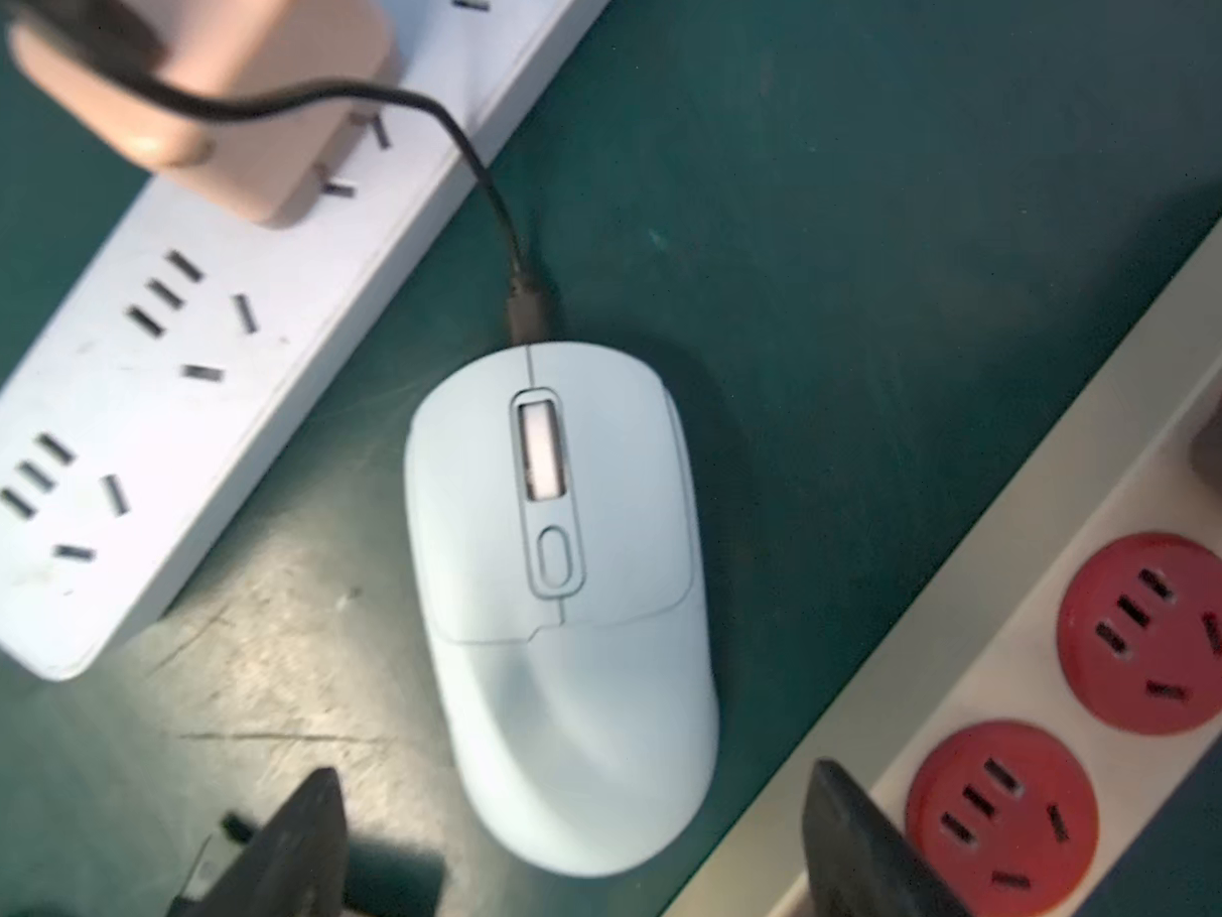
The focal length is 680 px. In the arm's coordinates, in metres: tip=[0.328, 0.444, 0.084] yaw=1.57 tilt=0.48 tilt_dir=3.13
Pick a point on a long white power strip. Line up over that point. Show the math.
Long white power strip: at (284, 303)
Where the gripper would land: (560, 718)
Gap right in the picture ≈ -0.055 m
Gap up in the picture ≈ 0.075 m
Picture right, in the arm's axes = (cos(yaw), sin(yaw)) = (cos(1.57), sin(1.57)) = (0.001, 1.000)
Picture up, in the arm's axes = (-sin(yaw), cos(yaw)) = (-1.000, 0.001)
Move = gap right · picture right + gap up · picture up = -0.055 · (0.001, 1.000) + 0.075 · (-1.000, 0.001) = (-0.075, -0.055) m
Goal = tip + move = (0.328, 0.444) + (-0.075, -0.055) = (0.253, 0.389) m
Distance to move = √((-0.075)² + (-0.055)²) = 0.093 m
Lined up before moving (within 0.02 m)? 0.093 ≥ 0.02, so no
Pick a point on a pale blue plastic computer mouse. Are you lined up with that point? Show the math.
Pale blue plastic computer mouse: at (561, 606)
Where the gripper would land: (560, 718)
Gap right in the picture ≈ 0.000 m
Gap up in the picture ≈ 0.020 m
Picture right, in the arm's axes = (cos(yaw), sin(yaw)) = (cos(1.57), sin(1.57)) = (0.001, 1.000)
Picture up, in the arm's axes = (-sin(yaw), cos(yaw)) = (-1.000, 0.001)
Move = gap right · picture right + gap up · picture up = 0.000 · (0.001, 1.000) + 0.020 · (-1.000, 0.001) = (-0.020, 0.000) m
Goal = tip + move = (0.328, 0.444) + (-0.020, 0.000) = (0.308, 0.444) m
Distance to move = √((-0.020)² + 0.000²) = 0.02000 m
Lined up (within 0.02 m)? 0.02000 ≥ 0.02, so no
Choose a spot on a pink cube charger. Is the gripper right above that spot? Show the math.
Pink cube charger: at (209, 31)
Where the gripper would land: (560, 718)
Gap right in the picture ≈ -0.046 m
Gap up in the picture ≈ 0.099 m
Picture right, in the arm's axes = (cos(yaw), sin(yaw)) = (cos(1.57), sin(1.57)) = (0.001, 1.000)
Picture up, in the arm's axes = (-sin(yaw), cos(yaw)) = (-1.000, 0.001)
Move = gap right · picture right + gap up · picture up = -0.046 · (0.001, 1.000) + 0.099 · (-1.000, 0.001) = (-0.099, -0.046) m
Goal = tip + move = (0.328, 0.444) + (-0.099, -0.046) = (0.229, 0.398) m
Distance to move = √((-0.099)² + (-0.046)²) = 0.109 m
Lined up (within 0.02 m)? 0.109 ≥ 0.02, so no
